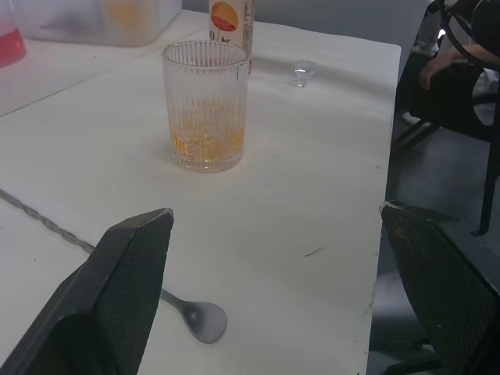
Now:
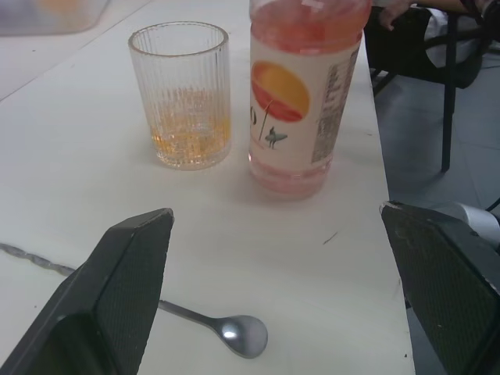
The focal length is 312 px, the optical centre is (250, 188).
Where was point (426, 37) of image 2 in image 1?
[475, 92]
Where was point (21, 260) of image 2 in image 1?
[34, 220]
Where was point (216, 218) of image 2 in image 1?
[212, 217]
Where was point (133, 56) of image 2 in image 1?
[165, 64]
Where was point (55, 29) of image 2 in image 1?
[117, 41]
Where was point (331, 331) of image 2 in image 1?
[290, 336]
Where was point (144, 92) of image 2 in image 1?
[169, 96]
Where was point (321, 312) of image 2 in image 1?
[285, 317]
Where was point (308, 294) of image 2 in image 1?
[277, 299]
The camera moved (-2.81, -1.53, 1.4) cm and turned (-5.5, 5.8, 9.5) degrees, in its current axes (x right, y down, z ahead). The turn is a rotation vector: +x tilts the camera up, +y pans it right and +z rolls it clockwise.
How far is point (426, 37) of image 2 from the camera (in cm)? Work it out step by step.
In image 1: (475, 92)
Lens distortion: small
Without the rotation = (475, 92) rotated by (5.5, -5.8, -9.5) degrees = (417, 32)
Parallax in x = 417 - 426 = -9 px, too small to triangulate
Estimated depth: about 121.0 cm
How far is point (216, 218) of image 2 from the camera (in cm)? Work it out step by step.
In image 1: (212, 217)
Lens distortion: small
Without the rotation = (212, 217) rotated by (5.5, -5.8, -9.5) degrees = (183, 196)
Parallax in x = 183 - 216 = -33 px
Pixels from centre = 183 - 250 = -67 px
Depth = (focal length * move right - pixels from centre * move ahead) / parallax = (312 * (-2.81) - (-67) * 1.4) / (-33) = (-876.72 - (-93.8)) / (-33) = -782.92 / (-33) = 23.7 cm
